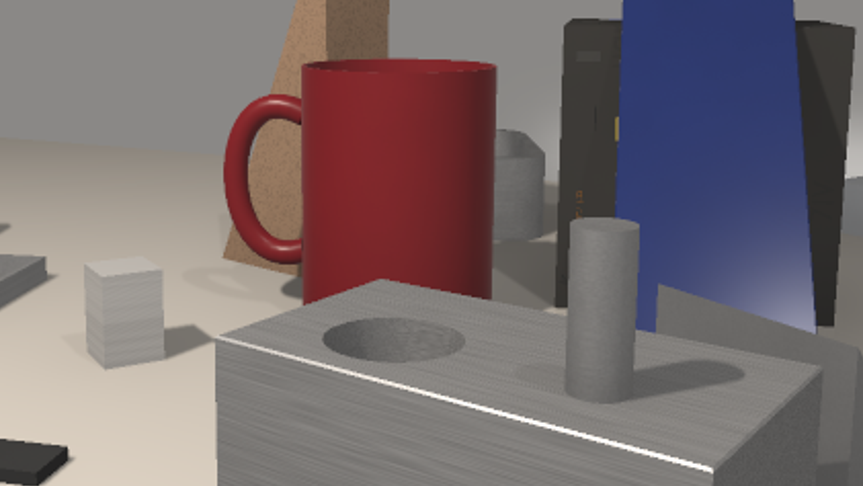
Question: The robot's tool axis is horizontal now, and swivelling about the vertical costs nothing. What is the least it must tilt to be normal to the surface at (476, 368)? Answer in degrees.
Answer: approx. 90°

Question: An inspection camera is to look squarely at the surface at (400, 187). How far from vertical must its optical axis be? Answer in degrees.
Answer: approx. 90°

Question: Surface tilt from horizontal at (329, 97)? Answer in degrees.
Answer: approx. 90°

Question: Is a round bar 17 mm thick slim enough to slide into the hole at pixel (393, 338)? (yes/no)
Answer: yes

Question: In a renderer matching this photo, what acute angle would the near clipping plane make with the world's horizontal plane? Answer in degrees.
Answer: approx. 77°

